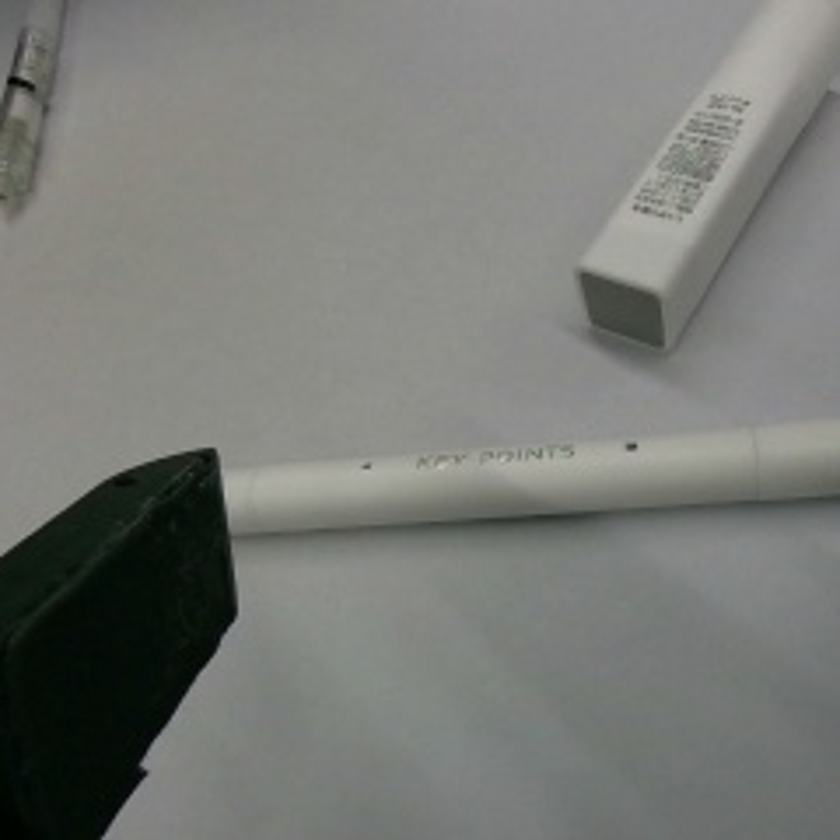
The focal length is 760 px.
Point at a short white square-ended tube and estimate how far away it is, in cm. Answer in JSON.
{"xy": [656, 257], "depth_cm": 14.0}
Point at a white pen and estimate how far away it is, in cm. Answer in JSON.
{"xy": [12, 155], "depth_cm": 23.5}
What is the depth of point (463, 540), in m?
0.14
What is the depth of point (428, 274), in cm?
17.7
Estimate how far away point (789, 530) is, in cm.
12.8
